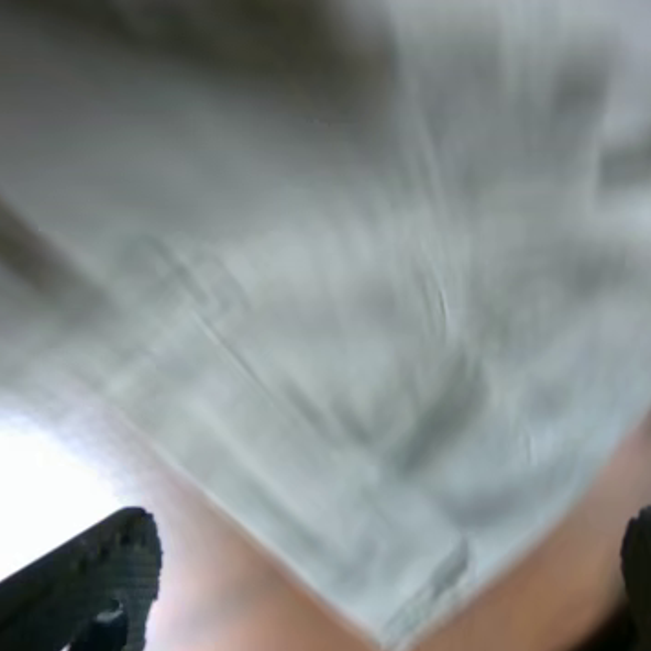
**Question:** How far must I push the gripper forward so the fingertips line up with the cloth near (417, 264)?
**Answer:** about 14.5cm

